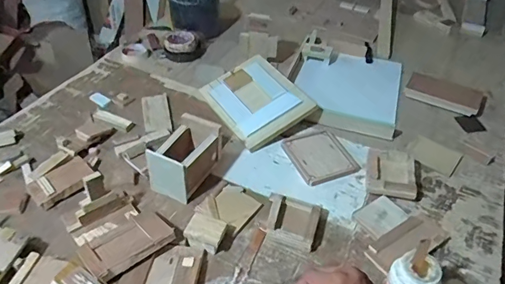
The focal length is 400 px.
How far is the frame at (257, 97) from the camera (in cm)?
108.0
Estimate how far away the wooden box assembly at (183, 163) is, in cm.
88.9
